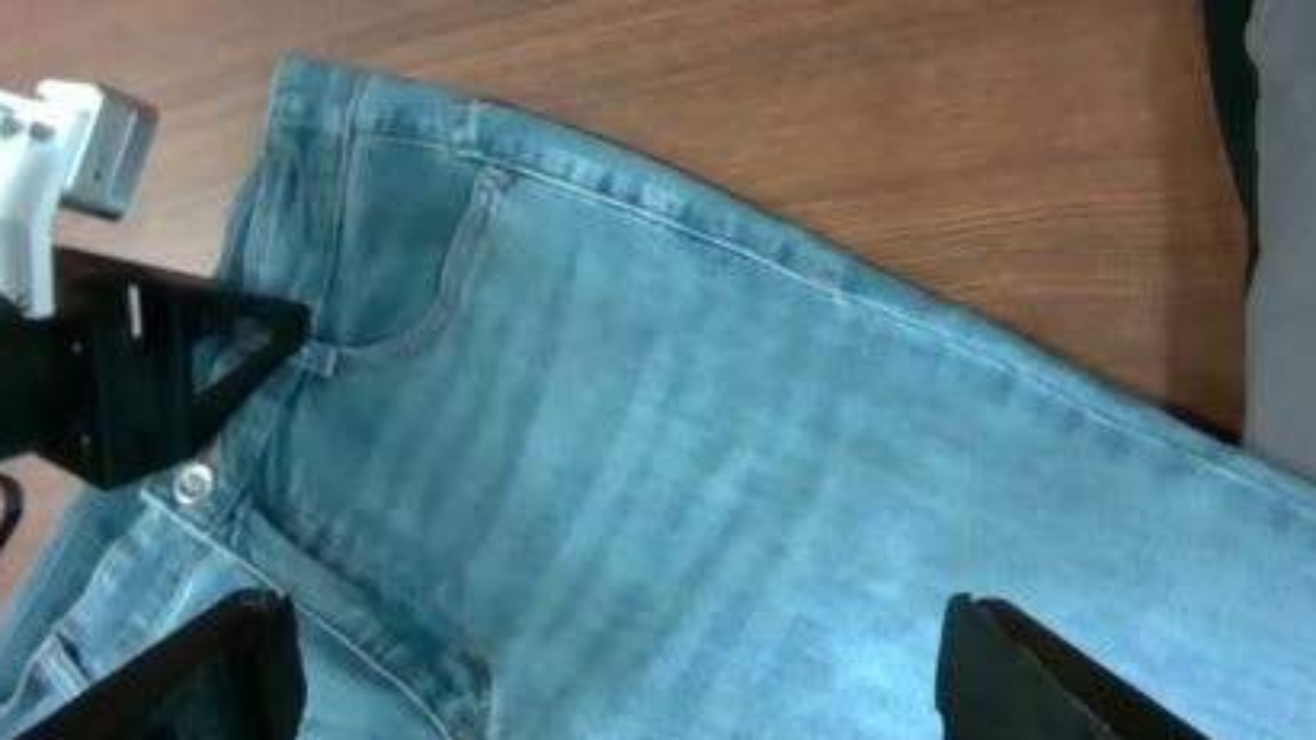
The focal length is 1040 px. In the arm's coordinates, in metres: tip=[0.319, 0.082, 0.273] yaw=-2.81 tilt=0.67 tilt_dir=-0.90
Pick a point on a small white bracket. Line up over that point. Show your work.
Small white bracket: at (24, 174)
Where the gripper would land: (831, 521)
Gap right in the image ≈ -0.232 m
Gap up in the image ≈ 0.105 m
Image right, in the arm's axes = (cos(yaw), sin(yaw)) = (cos(-2.81), sin(-2.81)) = (-0.946, -0.326)
Image up, in the arm's axes = (-sin(yaw), cos(yaw)) = (0.326, -0.946)
Move = gap right × image right + gap up × image up = -0.232 × (-0.946, -0.326) + 0.105 × (0.326, -0.946) = (0.254, -0.024) m
Target = tip + move = (0.319, 0.082) + (0.254, -0.024) = (0.573, 0.058) m
Length of the move = √(0.254² + (-0.024)²) = 0.255 m
Lined up before the move (within 0.02 m)? 0.255 ≥ 0.02, so no
